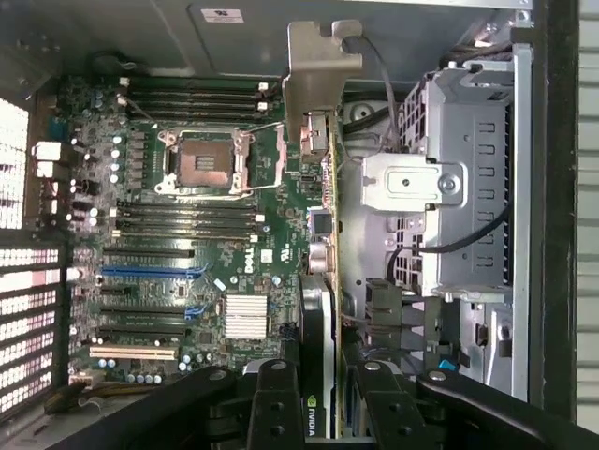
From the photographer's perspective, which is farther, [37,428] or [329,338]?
[37,428]

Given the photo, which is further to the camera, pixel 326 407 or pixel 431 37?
pixel 431 37

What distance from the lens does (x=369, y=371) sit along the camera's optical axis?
0.347 ft

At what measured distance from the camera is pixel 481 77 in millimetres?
271

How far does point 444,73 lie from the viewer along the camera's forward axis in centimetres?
26.6

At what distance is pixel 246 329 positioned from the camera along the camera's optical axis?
376 mm

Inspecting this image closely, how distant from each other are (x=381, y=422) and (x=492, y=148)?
0.300 m

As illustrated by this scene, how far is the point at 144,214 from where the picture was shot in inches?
15.11

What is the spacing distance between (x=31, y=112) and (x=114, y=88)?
3.21 inches

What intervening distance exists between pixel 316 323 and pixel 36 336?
0.335 meters

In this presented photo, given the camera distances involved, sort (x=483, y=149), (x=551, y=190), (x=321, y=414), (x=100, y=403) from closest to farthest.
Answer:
(x=321, y=414) → (x=551, y=190) → (x=483, y=149) → (x=100, y=403)

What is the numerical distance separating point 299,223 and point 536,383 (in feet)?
0.790

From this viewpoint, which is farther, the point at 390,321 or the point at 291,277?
the point at 291,277

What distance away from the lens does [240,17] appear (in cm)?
28.6

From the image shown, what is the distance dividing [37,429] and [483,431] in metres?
0.351

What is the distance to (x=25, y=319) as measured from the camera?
0.329 meters

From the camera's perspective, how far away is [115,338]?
38.0 centimetres

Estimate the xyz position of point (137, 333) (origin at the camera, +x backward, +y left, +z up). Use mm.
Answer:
(-379, 167, -107)

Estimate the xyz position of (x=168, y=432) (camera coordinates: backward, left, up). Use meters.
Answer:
(-0.083, 0.029, -0.046)

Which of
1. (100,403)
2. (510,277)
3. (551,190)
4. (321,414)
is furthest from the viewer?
(100,403)

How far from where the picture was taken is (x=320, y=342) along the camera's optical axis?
0.132 m

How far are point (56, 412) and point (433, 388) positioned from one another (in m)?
0.358

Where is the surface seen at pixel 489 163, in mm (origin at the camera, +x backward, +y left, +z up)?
(-314, -163, 56)
